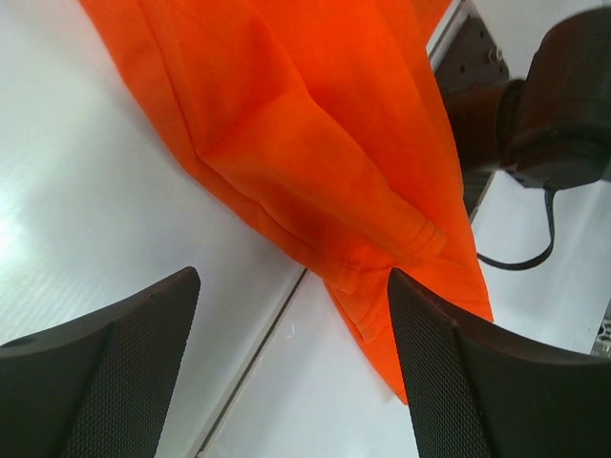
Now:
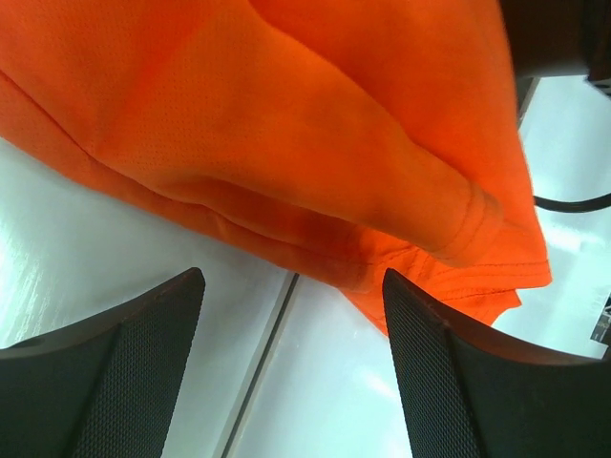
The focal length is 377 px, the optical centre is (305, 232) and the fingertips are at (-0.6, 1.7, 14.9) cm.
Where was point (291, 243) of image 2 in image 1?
[306, 243]
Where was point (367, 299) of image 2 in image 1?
[350, 300]
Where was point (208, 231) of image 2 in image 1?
[252, 222]
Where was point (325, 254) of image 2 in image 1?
[326, 256]
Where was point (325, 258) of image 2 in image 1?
[326, 258]
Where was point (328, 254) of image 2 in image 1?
[329, 256]
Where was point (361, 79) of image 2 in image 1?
[363, 145]
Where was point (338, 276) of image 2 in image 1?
[333, 274]
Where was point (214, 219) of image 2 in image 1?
[259, 213]
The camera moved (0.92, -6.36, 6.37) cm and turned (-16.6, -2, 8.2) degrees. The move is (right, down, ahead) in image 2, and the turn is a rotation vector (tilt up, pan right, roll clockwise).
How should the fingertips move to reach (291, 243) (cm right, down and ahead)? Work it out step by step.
Same point in image 1: (306, 243)
Lens distortion: small
Without the rotation = (306, 243) rotated by (16.6, 2, -8.2) degrees = (313, 131)
Shift in y = 131 − 243 = -112 px
Pixels from centre = 131 − 232 = -101 px
Depth = (focal length × move down − pixels from centre × move ahead) / shift = (377 × (-6.36) − (-101) × 6.37) / (-112) = (-2397.72 − (-643.37)) / (-112) = -1754.35 / (-112) = 15.7 cm
Right of the camera = (x − centre x) × depth / focal length = (291 − 305) × 15.7 / 377 = -0.6 cm
Down from the camera = (y − centre y) × depth / focal length = (243 − 232) × 15.7 / 377 = 0.5 cm
From the fingertips = (right, down, depth) − fingertips = (-0.6, 0.5, 15.7) − (-0.6, 1.7, 14.9) = (0.0, -1.2, 0.8) cm
Would closing now pinch that exact spot? maybe
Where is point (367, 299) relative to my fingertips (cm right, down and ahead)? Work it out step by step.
Same point in image 1: (350, 300)
Lens distortion: small
Without the rotation = (350, 300) rotated by (16.6, 2, -8.2) degrees = (364, 182)
Shift in y = 182 − 299 = -117 px
Pixels from centre = 182 − 232 = -50 px
Depth = (focal length × move down − pixels from centre × move ahead) / shift = (377 × (-6.36) − (-50) × 6.37) / (-117) = (-2397.72 − (-318.5)) / (-117) = -2079.22 / (-117) = 17.8 cm
Right of the camera = (x − centre x) × depth / focal length = (367 − 305) × 17.8 / 377 = 2.9 cm
Down from the camera = (y − centre y) × depth / focal length = (299 − 232) × 17.8 / 377 = 3.2 cm
From the fingertips = (right, down, depth) − fingertips = (2.9, 3.2, 17.8) − (-0.6, 1.7, 14.9) = (3.5, 1.5, 2.9) cm
Would closing now pinch that exact spot? no
